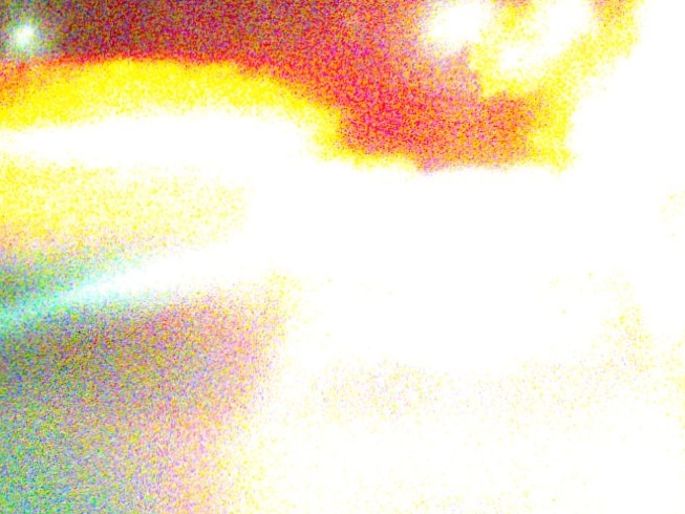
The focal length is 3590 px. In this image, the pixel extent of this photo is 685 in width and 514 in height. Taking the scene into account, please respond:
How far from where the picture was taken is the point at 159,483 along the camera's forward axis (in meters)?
13.4

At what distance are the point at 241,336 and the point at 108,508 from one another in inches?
103

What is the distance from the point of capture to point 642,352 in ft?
50.1

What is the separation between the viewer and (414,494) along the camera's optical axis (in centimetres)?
1335

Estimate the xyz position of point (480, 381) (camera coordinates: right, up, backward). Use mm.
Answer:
(588, -522, -15248)

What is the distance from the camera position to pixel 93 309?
967 inches

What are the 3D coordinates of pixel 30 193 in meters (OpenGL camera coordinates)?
(-2.19, 0.44, -25.24)

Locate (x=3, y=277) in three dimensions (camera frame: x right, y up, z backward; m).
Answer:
(-2.37, -0.14, -25.15)

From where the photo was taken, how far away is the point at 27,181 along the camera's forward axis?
25.2 m

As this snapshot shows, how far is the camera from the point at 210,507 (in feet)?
42.7

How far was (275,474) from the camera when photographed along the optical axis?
45.3ft

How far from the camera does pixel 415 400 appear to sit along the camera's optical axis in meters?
15.3

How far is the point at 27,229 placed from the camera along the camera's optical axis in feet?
82.4
